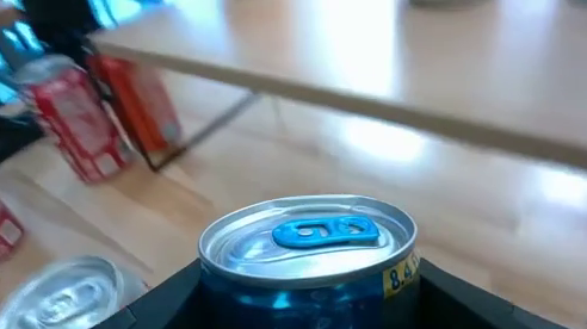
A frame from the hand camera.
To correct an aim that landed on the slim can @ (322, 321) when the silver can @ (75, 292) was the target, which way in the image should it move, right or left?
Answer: Left
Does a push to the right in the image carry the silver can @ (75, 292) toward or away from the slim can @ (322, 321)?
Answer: Toward
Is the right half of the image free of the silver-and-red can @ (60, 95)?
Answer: Yes
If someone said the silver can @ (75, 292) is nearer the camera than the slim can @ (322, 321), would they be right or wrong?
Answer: Wrong
